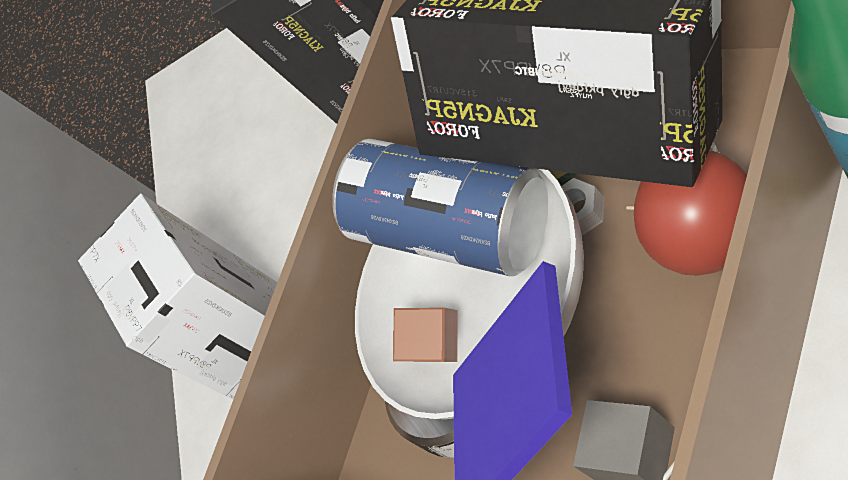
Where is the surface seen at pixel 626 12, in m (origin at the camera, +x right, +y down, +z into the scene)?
(0.107, -0.121, 0.618)

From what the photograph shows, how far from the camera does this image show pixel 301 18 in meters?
0.859

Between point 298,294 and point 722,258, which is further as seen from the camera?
point 298,294

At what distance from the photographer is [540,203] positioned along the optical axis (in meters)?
0.711

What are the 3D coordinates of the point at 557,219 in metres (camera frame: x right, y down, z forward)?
(0.083, -0.013, 0.721)

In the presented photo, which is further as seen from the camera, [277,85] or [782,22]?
[277,85]

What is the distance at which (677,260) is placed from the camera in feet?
2.251

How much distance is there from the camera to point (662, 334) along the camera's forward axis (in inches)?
28.57

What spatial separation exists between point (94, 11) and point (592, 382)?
260.0 cm

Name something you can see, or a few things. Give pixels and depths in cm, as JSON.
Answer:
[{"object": "box", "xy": [179, 295], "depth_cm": 72.5}, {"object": "tile", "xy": [512, 385], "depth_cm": 61.3}]

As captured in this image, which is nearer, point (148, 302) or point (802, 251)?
point (802, 251)

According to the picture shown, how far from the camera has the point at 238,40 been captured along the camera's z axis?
42.78 inches

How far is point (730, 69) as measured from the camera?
0.784 m

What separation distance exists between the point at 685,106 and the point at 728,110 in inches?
6.67

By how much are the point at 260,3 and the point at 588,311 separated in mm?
323

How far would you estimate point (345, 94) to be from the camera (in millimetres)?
934

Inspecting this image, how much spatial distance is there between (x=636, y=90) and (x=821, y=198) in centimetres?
14.7

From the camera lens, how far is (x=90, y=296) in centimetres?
109.5
